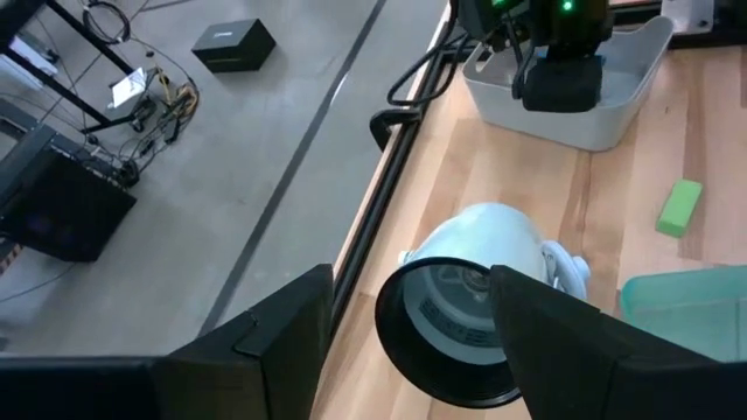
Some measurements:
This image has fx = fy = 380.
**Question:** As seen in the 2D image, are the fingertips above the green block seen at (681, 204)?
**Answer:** No

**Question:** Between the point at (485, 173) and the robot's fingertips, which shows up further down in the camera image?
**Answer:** The robot's fingertips

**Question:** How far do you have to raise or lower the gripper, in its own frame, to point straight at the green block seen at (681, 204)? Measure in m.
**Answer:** Down by 0.059 metres

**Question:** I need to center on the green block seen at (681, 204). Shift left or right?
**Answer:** Right

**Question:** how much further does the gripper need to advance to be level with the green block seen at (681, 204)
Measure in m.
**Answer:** 0.245 metres

